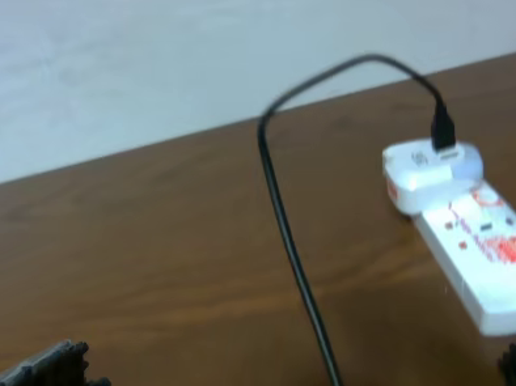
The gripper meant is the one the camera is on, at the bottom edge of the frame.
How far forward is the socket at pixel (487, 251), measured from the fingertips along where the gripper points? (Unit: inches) Something like 6.9 inches.
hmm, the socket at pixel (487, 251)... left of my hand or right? I'd say right.
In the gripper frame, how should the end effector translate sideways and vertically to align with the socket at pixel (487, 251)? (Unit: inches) Go 5.2 inches to the right and 2.4 inches down.
